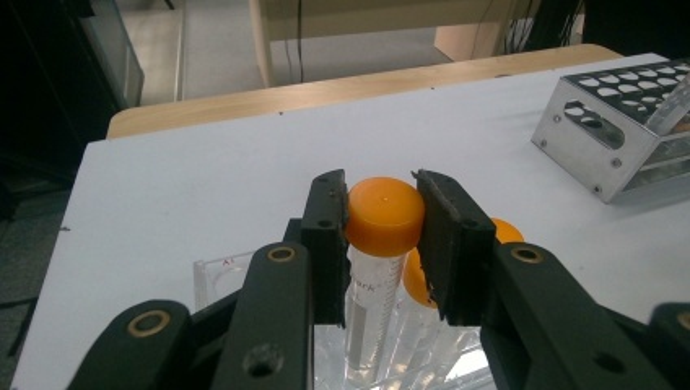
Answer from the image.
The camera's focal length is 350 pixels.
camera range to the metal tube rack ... 27.7 centimeters.
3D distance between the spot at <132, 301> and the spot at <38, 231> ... 122.7 centimeters.
